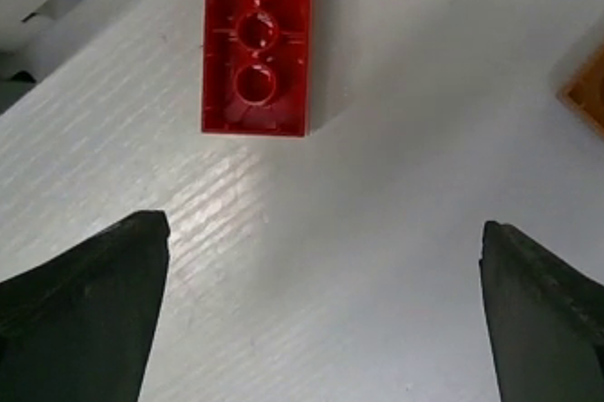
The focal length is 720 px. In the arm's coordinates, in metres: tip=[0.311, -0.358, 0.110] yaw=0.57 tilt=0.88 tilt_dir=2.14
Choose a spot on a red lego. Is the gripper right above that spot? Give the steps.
Red lego: at (258, 13)
Going straight down, the gripper lands at: (332, 203)
Offset right in the picture: about -0.022 m
Offset up in the picture: about 0.060 m
Picture right, in the arm's axes = (cos(yaw), sin(yaw)) = (cos(0.57), sin(0.57)) = (0.842, 0.540)
Picture up, in the arm's axes = (-sin(yaw), cos(yaw)) = (-0.540, 0.842)
Move = offset right * picture right + offset up * picture up = -0.022 * (0.842, 0.540) + 0.060 * (-0.540, 0.842) = (-0.051, 0.039) m
Target = tip + move = (0.311, -0.358) + (-0.051, 0.039) = (0.260, -0.319) m
Length of the move = sqrt((-0.051)^2 + 0.039^2) = 0.064 m
Lined up (within 0.02 m)? 0.064 >= 0.02, so no
